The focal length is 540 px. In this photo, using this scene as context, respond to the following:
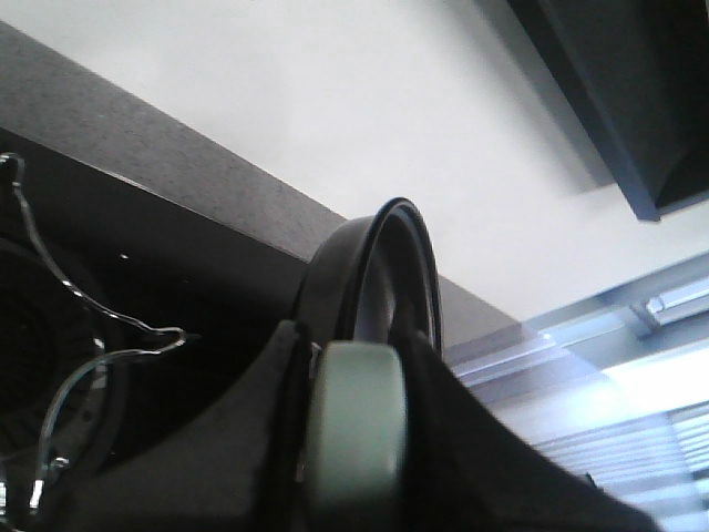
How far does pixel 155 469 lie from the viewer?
0.06m

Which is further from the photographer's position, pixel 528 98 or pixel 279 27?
pixel 528 98

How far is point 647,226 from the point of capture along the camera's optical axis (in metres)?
0.87

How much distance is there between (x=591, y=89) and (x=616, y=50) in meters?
0.04

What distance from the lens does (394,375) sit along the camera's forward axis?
9.6 centimetres

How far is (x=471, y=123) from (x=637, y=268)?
60.1cm

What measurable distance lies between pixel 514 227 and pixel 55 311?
0.65 m

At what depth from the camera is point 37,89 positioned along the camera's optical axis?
41.4 cm

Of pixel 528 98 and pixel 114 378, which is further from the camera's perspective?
pixel 528 98

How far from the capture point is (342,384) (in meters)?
0.09

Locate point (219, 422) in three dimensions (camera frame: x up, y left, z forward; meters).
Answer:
(-0.026, 0.019, 0.077)

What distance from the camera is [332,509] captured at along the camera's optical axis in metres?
0.08

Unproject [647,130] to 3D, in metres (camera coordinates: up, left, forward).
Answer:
(0.116, -0.306, 0.574)

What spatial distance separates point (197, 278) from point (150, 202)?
7.5cm

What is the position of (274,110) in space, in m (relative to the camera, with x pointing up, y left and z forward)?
(0.129, 0.080, 0.535)

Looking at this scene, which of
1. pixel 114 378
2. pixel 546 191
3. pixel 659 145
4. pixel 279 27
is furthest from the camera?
pixel 546 191

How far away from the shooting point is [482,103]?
56.5cm

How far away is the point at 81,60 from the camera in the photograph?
1.501 feet

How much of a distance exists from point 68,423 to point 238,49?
31.6 centimetres

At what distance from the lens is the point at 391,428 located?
8.7cm

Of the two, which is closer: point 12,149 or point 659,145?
point 12,149

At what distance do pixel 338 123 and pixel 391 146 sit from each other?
2.92 inches

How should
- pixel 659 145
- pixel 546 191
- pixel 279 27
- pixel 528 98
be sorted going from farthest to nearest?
pixel 546 191 → pixel 659 145 → pixel 528 98 → pixel 279 27
